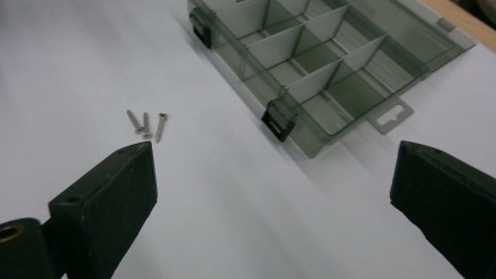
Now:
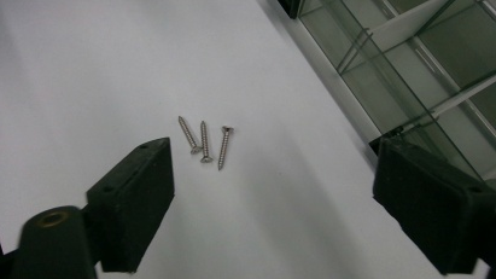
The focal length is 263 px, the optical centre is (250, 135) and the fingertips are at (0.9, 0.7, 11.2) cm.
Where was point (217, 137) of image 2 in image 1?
[155, 121]
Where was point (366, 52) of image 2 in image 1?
[250, 62]
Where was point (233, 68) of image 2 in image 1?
[167, 78]
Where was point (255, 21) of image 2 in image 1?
[183, 50]
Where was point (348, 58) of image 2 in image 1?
[242, 67]
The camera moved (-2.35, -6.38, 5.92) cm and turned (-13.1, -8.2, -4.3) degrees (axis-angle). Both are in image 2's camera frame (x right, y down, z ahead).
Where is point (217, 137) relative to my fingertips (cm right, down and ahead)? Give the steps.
Match in image 1: (155, 121)
Lens distortion: small
Corrected for the turn = (155, 121) rotated by (13.1, 8.2, 4.3) degrees = (196, 55)
Disparity in y = 55 - 137 = -82 px
Pixels from centre = 55 - 135 = -80 px
Depth = (focal length × move down - pixels from centre × move ahead) / disparity = (263 × (-6.38) - (-80) × 5.92) / (-82) = (-1677.94 - (-473.6)) / (-82) = -1204.34 / (-82) = 14.7 cm
Right of the camera = (x - centre x) × depth / focal length = (217 - 250) × 14.7 / 263 = -1.8 cm
Down from the camera = (y - centre y) × depth / focal length = (137 - 135) × 14.7 / 263 = 0.1 cm
Offset = (right, down, depth) - fingertips = (-1.8, 0.1, 14.7) - (0.9, 0.7, 11.2) = (-2.7, -0.6, 3.5) cm
Between the fingers? no
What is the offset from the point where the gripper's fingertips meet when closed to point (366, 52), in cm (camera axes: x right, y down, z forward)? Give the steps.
Match in image 1: (250, 62)
Lens distortion: small
Corrected for the turn = (250, 62) rotated by (13.1, 8.2, 4.3) degrees = (298, -8)
Disparity in x = 298 - 366 = -68 px
Pixels from centre = 298 - 250 = 48 px
Depth = (focal length × move right - pixels from centre × move ahead) / disparity = (263 × (-2.35) - 48 × 5.92) / (-68) = (-618.05 - 284.16) / (-68) = -902.21 / (-68) = 13.3 cm
Right of the camera = (x - centre x) × depth / focal length = (366 - 250) × 13.3 / 263 = 5.9 cm
Down from the camera = (y - centre y) × depth / focal length = (52 - 135) × 13.3 / 263 = -4.2 cm
Offset = (right, down, depth) - fingertips = (5.9, -4.2, 13.3) - (0.9, 0.7, 11.2) = (5.0, -4.9, 2.1) cm
Between the fingers? no
